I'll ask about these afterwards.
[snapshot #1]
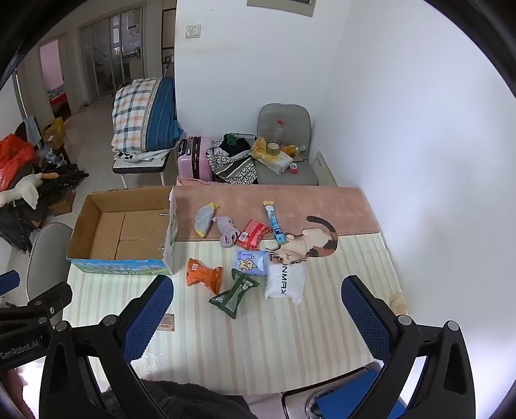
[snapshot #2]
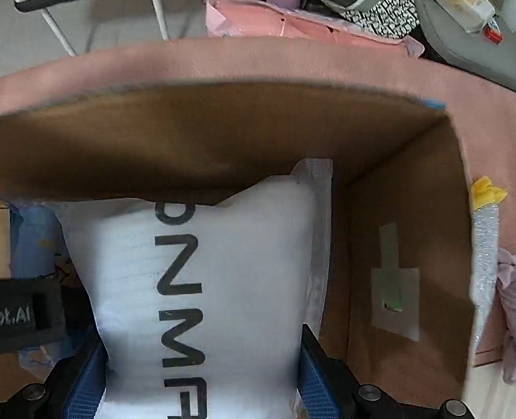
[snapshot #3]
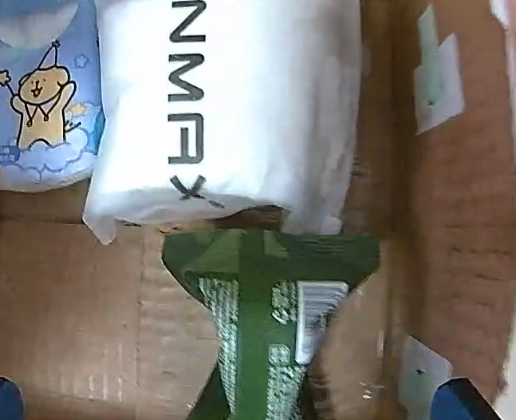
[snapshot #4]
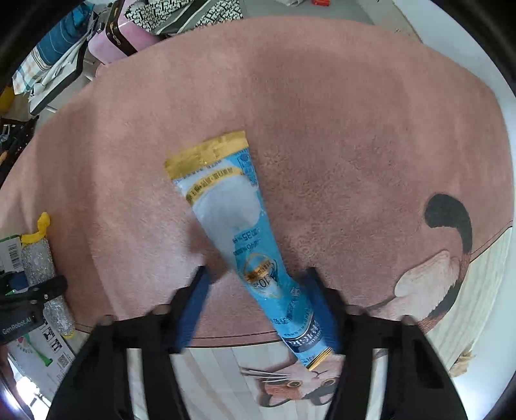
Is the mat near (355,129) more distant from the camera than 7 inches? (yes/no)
No

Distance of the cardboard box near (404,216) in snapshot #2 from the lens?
The camera is separated from the cardboard box near (404,216) in snapshot #2 by 5.1 inches.

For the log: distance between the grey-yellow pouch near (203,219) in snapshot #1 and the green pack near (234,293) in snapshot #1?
From the grey-yellow pouch near (203,219) in snapshot #1 to the green pack near (234,293) in snapshot #1 it is 10.8 inches.

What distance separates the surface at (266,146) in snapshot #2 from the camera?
The camera is separated from the surface at (266,146) in snapshot #2 by 5.2 inches.

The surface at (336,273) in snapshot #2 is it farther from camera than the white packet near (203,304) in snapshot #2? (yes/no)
Yes

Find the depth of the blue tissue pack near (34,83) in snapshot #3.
Measured from the camera, the blue tissue pack near (34,83) in snapshot #3 is 8.6 inches away.

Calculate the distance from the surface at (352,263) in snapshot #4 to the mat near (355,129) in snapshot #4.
distance from the surface at (352,263) in snapshot #4 to the mat near (355,129) in snapshot #4 is roughly 3.7 inches

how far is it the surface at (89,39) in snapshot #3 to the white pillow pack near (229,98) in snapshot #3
The estimated distance from the white pillow pack near (229,98) in snapshot #3 to the surface at (89,39) in snapshot #3 is 3.4 inches.

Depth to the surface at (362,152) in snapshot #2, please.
The surface at (362,152) in snapshot #2 is at a depth of 5.5 inches.

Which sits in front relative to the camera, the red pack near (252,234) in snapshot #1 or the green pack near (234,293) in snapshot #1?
Between the red pack near (252,234) in snapshot #1 and the green pack near (234,293) in snapshot #1, the one more in the foreground is the green pack.

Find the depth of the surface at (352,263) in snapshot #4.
Relative to the camera, the surface at (352,263) in snapshot #4 sits at a depth of 5.1 inches.

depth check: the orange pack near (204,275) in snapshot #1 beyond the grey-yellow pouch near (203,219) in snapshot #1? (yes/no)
No

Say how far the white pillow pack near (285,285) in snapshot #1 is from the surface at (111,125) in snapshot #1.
The distance of the white pillow pack near (285,285) in snapshot #1 from the surface at (111,125) in snapshot #1 is about 134.4 inches.

